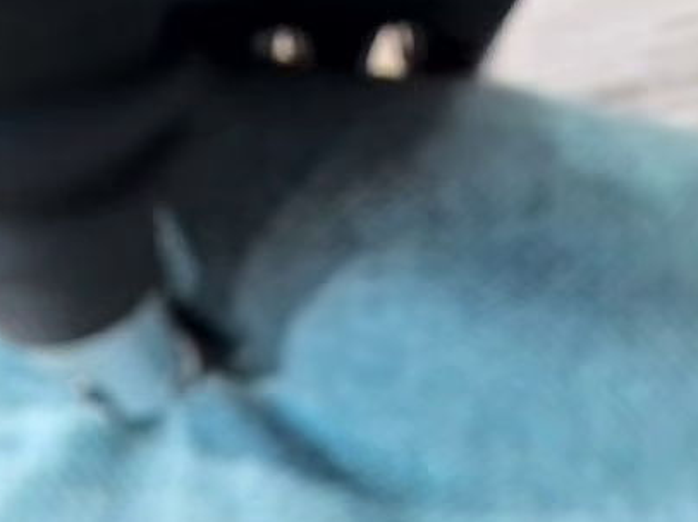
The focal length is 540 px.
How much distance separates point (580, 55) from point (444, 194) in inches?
14.72

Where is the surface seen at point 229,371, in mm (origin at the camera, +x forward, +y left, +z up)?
(93, 21, -20)

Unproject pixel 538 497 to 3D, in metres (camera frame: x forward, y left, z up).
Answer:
(0.096, -0.032, -0.041)

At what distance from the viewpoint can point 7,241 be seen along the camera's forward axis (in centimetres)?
6.0

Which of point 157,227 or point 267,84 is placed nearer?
point 157,227

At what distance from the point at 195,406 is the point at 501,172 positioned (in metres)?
0.067

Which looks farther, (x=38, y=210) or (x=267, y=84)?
(x=267, y=84)

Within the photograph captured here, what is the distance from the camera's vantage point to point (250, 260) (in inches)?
3.83

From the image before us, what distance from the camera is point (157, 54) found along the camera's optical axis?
6.1 cm

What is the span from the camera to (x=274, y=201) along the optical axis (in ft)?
0.318

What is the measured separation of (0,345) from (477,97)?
9.2 cm

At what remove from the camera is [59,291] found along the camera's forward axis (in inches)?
2.66

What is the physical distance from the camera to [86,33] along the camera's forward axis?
5.1 centimetres

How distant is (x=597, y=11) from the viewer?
41.5cm

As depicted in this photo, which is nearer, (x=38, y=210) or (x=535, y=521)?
(x=38, y=210)

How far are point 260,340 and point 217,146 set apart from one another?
0.118 feet

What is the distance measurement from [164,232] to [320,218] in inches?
1.14

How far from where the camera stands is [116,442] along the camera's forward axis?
0.087 m

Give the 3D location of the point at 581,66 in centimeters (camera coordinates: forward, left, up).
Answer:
(41.1, -16.3, 13.8)

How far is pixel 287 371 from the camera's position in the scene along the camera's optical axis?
94 mm

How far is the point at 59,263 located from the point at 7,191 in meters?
0.013
